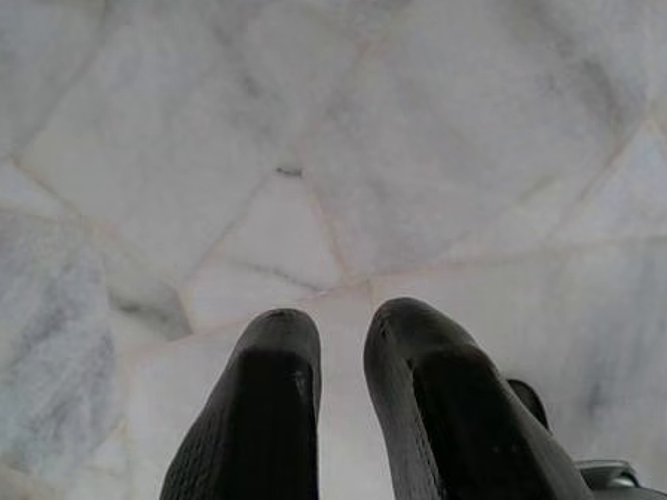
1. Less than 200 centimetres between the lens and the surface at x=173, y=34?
Yes.
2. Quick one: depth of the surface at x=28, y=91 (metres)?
Approx. 0.863 metres.
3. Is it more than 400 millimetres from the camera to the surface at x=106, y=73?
Yes.
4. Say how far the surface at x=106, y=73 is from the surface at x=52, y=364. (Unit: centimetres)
Approx. 41.0 centimetres.
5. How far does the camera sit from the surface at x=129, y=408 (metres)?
Approx. 0.725 metres.
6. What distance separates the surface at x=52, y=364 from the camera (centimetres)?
Approx. 75.5 centimetres.
